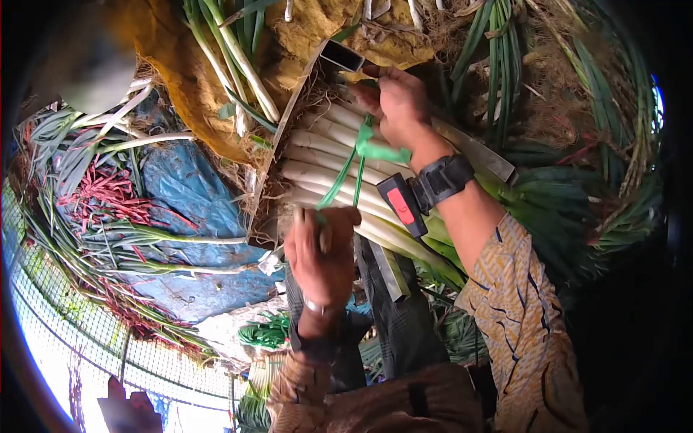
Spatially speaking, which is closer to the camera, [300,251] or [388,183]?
[300,251]

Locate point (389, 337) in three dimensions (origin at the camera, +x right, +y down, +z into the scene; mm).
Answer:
(108, 291, 443)

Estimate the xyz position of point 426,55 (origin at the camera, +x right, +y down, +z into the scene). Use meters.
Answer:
(0.226, -0.418, 0.458)

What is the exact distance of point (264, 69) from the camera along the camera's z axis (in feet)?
1.413

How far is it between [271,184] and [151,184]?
578mm

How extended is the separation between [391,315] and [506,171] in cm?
38.4

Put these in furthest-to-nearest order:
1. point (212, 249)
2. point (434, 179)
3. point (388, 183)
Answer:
point (212, 249), point (388, 183), point (434, 179)

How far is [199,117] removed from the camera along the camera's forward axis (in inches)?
17.74

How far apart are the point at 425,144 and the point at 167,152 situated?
642 mm

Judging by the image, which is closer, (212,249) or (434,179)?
(434,179)

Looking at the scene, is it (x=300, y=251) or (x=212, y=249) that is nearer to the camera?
(x=300, y=251)

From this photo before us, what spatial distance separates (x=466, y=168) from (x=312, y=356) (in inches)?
10.14

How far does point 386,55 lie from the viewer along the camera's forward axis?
454 mm

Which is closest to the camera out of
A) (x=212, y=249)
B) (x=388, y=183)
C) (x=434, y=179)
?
(x=434, y=179)

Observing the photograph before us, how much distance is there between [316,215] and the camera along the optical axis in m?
0.203

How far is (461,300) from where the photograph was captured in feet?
0.601

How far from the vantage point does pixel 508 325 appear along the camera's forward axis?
12.7 centimetres

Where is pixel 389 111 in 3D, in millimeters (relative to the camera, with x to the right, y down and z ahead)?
(50, -103, 210)

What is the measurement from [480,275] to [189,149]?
0.670 meters

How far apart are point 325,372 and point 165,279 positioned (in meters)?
0.926

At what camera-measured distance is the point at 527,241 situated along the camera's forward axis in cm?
13.9

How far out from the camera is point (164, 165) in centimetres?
48.4

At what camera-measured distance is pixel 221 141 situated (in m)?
0.511
